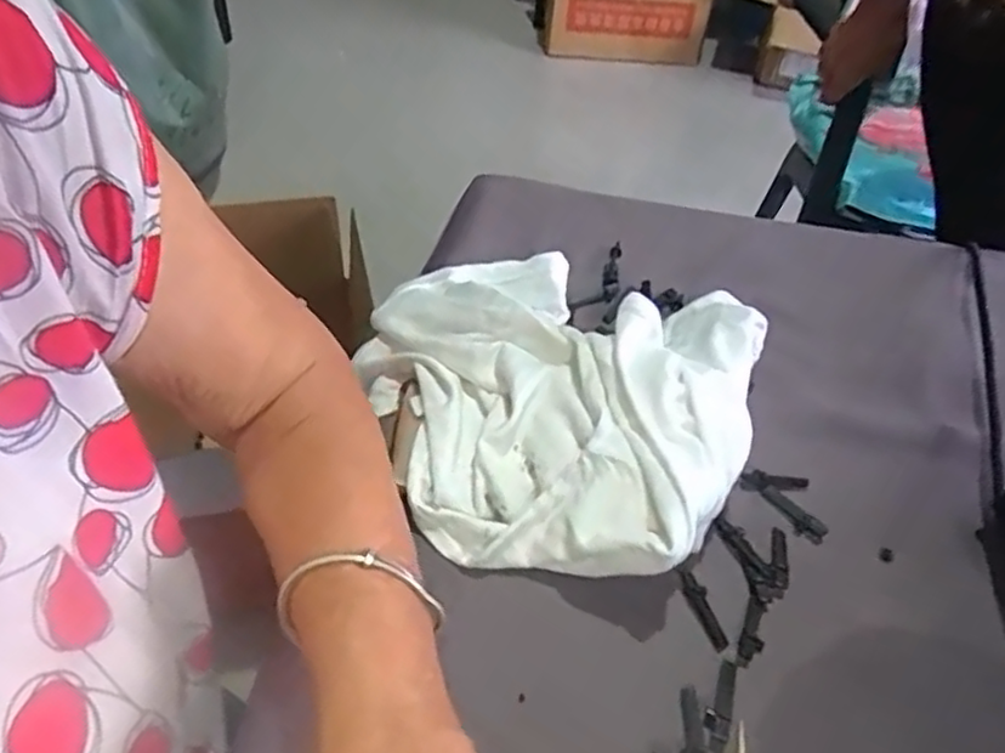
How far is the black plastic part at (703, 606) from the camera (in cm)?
34.3
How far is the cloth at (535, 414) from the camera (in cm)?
41.1
